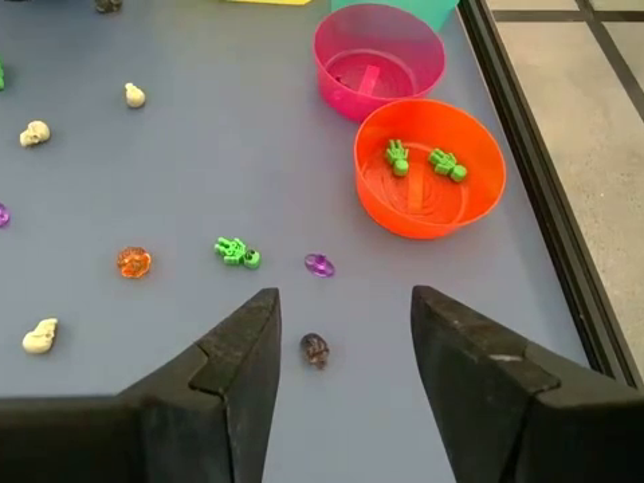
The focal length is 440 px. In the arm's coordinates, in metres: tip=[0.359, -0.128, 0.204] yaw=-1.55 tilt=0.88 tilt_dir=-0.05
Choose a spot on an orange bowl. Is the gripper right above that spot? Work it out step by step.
Orange bowl: at (431, 169)
Going straight down, the gripper lands at: (293, 418)
Gap right in the picture ≈ 0.117 m
Gap up in the picture ≈ 0.202 m
Picture right, in the arm's axes = (cos(yaw), sin(yaw)) = (cos(-1.55), sin(-1.55)) = (0.021, -1.000)
Picture up, in the arm's axes = (-sin(yaw), cos(yaw)) = (1.000, 0.021)
Move = gap right × picture right + gap up × picture up = 0.117 × (0.021, -1.000) + 0.202 × (1.000, 0.021) = (0.204, -0.113) m
Goal = tip + move = (0.359, -0.128) + (0.204, -0.113) = (0.563, -0.241) m
Length of the move = √(0.204² + (-0.113)²) = 0.233 m
Lined up (within 0.02 m)? 0.233 ≥ 0.02, so no
